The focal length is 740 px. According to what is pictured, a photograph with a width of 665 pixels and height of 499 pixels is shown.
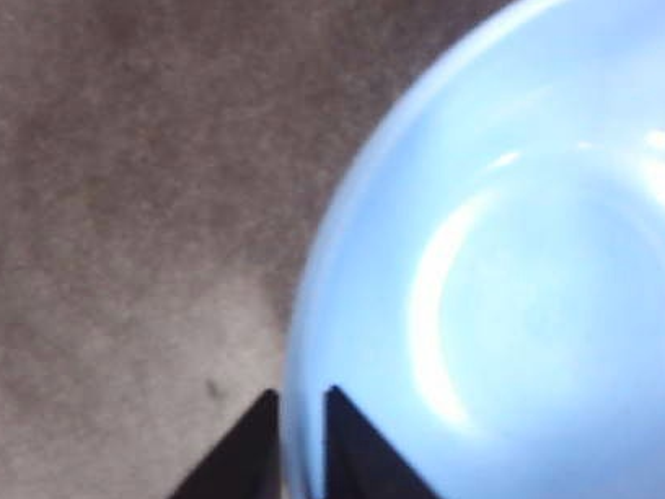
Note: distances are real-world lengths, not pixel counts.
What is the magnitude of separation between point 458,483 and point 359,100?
83mm

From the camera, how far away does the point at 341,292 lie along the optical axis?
127mm

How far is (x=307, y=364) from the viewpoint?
10.4 centimetres

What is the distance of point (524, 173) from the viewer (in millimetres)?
152

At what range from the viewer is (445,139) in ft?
0.439

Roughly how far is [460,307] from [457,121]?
0.043 metres

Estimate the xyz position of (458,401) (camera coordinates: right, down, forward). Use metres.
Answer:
(0.027, 0.032, 0.158)

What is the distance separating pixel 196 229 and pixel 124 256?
0.016m

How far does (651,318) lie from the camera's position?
162 millimetres

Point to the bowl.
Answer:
(584,297)

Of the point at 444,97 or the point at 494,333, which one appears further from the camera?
the point at 494,333

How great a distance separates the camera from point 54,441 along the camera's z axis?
0.514 ft

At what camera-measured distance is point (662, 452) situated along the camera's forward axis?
0.161 metres

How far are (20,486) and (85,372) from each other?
2.8 cm

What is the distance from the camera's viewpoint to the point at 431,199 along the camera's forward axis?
146 mm

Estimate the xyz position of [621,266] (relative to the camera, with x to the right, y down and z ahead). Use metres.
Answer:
(0.061, 0.004, 0.160)

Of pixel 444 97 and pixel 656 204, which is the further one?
pixel 656 204
